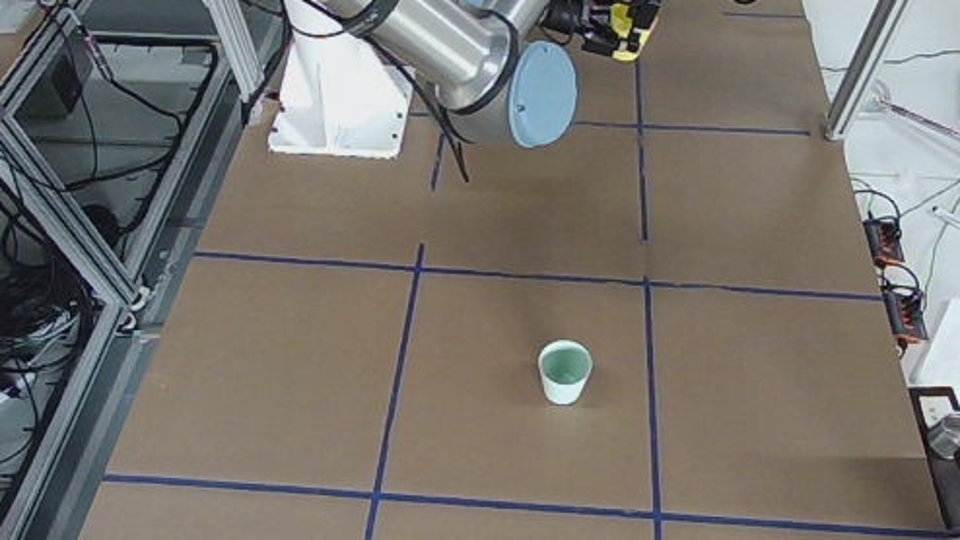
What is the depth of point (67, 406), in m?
1.90
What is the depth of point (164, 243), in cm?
233.7
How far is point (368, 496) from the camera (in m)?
1.02
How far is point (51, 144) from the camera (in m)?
2.45
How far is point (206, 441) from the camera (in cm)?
106.9
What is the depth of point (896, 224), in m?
1.38
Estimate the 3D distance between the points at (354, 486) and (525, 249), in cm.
50.2
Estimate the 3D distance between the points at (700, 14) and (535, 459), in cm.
118.3
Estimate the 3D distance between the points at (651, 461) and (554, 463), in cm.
14.3
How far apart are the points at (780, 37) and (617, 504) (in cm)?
117.0
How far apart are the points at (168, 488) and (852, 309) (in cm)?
111.0
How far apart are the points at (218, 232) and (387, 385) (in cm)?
45.7
